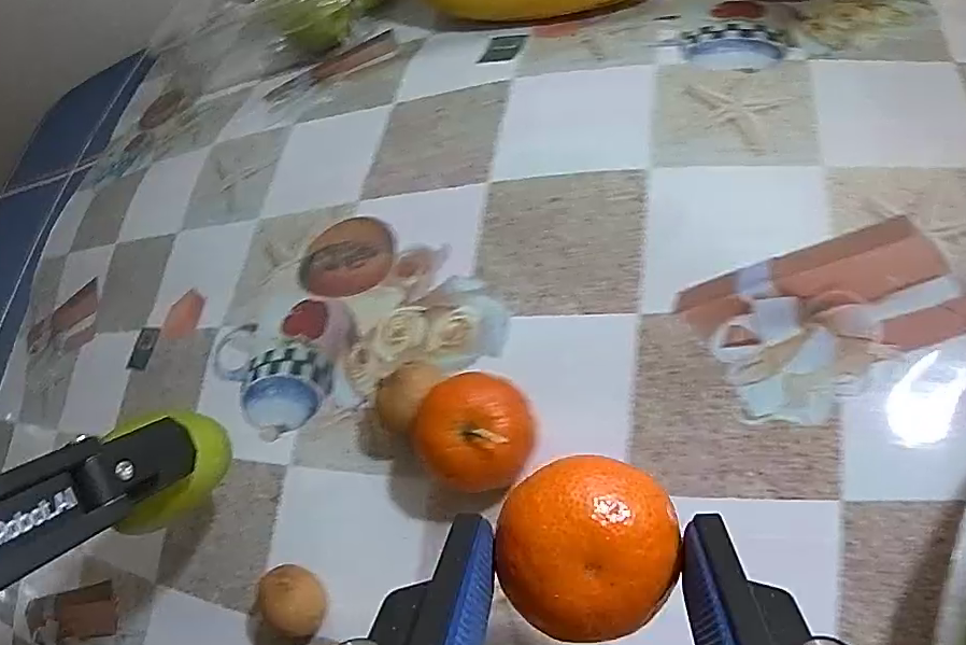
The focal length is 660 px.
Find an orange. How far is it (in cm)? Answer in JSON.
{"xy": [586, 538], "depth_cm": 11.4}
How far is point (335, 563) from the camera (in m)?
0.218
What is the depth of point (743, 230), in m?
0.226
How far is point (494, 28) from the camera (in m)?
0.322
